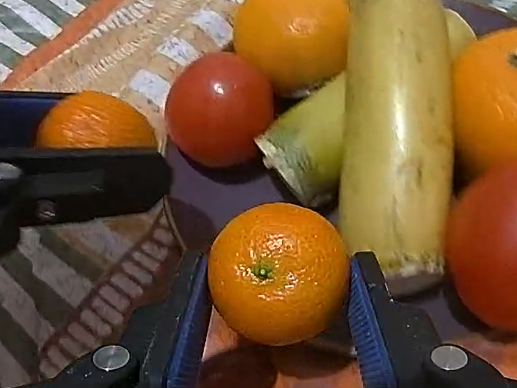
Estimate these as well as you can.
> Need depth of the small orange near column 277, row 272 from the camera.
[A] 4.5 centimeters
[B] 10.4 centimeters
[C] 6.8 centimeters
[B]
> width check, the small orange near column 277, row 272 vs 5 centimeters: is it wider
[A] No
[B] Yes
[A]
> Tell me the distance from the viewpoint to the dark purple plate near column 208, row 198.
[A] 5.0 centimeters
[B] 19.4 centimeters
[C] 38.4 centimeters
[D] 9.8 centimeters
[B]
